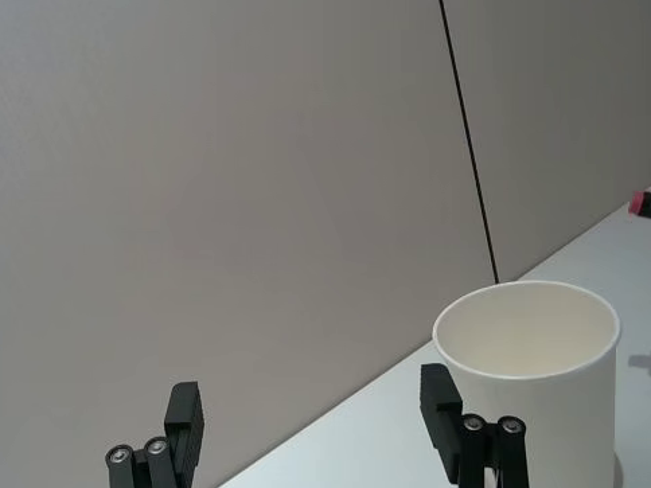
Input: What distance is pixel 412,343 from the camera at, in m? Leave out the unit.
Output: 0.474
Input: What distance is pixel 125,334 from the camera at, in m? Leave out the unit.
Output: 0.333
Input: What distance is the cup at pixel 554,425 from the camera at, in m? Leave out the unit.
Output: 0.252
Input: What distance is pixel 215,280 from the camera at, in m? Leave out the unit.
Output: 0.362
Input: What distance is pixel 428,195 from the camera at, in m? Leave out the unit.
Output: 0.457
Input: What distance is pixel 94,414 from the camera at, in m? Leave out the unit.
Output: 0.330
